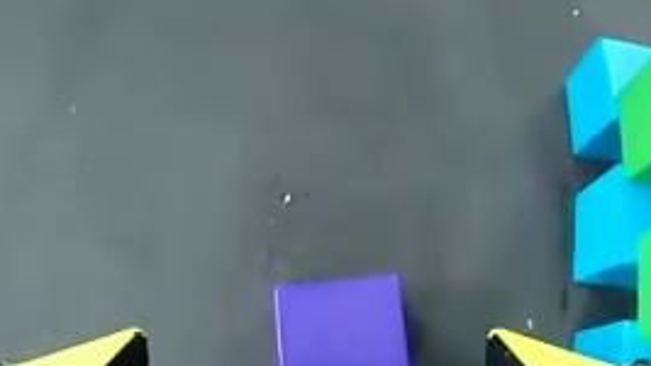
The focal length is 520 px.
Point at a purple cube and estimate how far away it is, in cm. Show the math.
Pixel: (345, 357)
Endpoints: (279, 350), (405, 339)
Size in the image = √((405 - 279)² + (350 - 339)²) = 126 px
Actual size ≈ 2.8 cm
Depth = focal length · actual size / size in the image = 520 · 2.8 / 126 = 11.6 cm
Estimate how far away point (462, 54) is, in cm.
17.6
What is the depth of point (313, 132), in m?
0.16
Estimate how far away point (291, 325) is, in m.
0.11
